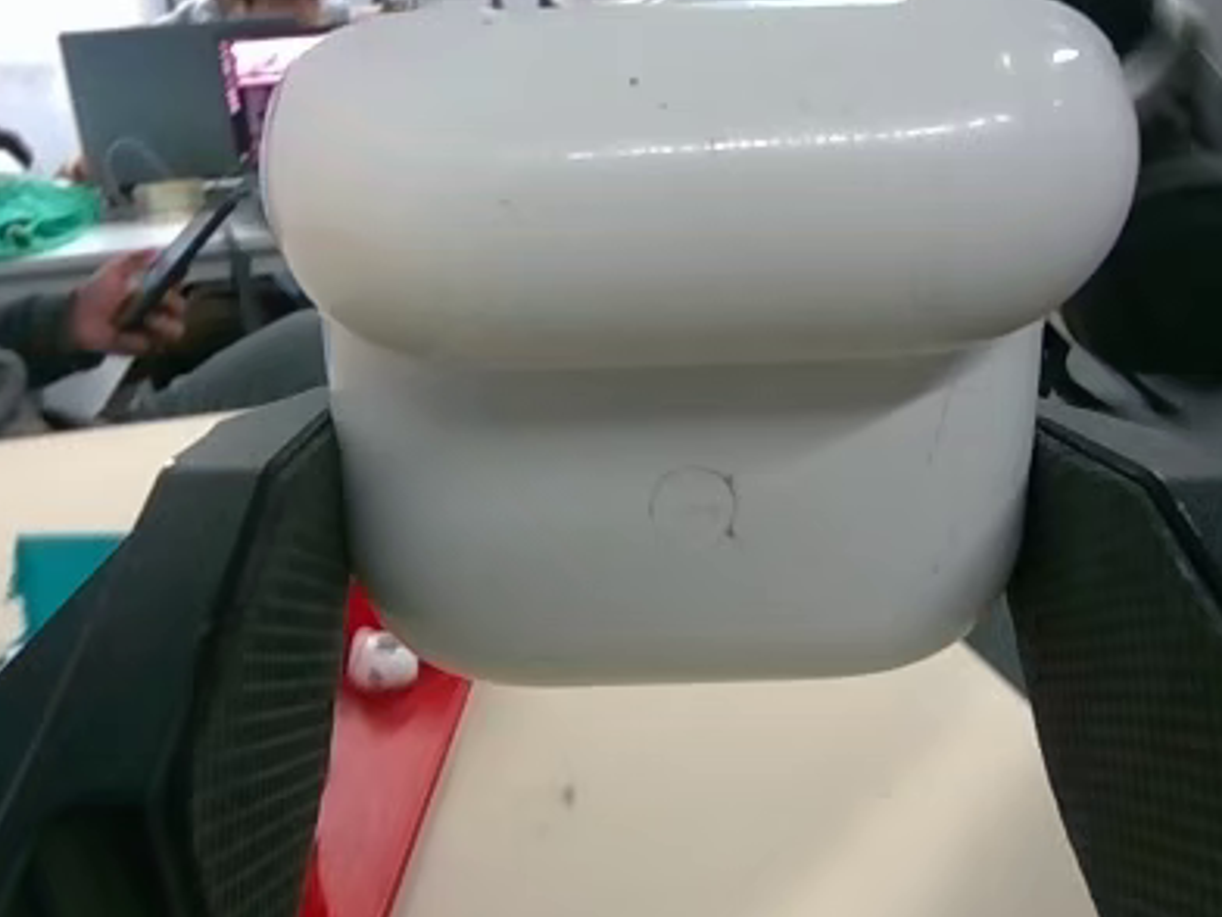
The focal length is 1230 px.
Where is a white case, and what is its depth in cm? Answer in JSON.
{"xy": [699, 332], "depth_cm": 7.7}
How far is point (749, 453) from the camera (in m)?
0.084
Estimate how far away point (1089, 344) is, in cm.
34.2
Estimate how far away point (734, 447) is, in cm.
8.4
